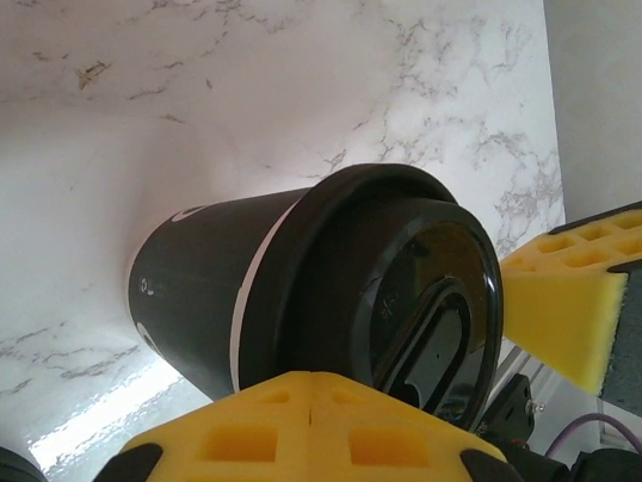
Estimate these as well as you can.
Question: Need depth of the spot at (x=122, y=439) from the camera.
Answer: 18.3 centimeters.

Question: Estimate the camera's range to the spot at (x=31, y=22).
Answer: 15.4 centimeters.

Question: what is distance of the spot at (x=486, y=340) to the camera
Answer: 13.7 centimeters.

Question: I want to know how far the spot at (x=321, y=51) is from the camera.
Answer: 24.6 centimeters.

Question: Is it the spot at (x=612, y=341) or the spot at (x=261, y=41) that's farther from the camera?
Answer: The spot at (x=261, y=41).

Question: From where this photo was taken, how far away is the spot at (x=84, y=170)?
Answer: 16.8 centimeters.

